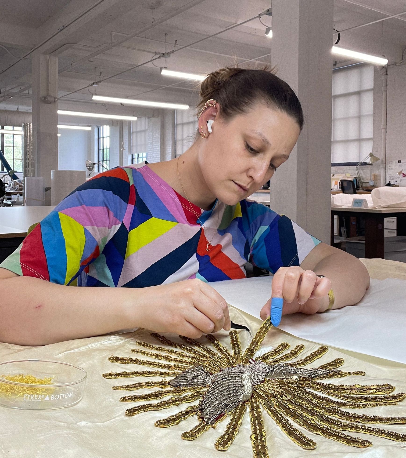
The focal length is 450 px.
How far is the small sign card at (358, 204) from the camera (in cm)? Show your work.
Opposite edges: (351, 206), (368, 206)
Actual size ≈ 17.2 cm
Size in the image = 368 - 351 = 17 px
Depth = focal length · actual size / size in the image = 450 · 17.2 / 17 = 455.3 cm
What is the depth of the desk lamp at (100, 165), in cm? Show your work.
Opposite edges: (85, 166), (108, 166)
Actual size ≈ 36.5 cm
Size in the image = 108 - 85 = 23 px
Depth = focal length · actual size / size in the image = 450 · 36.5 / 23 = 714.1 cm
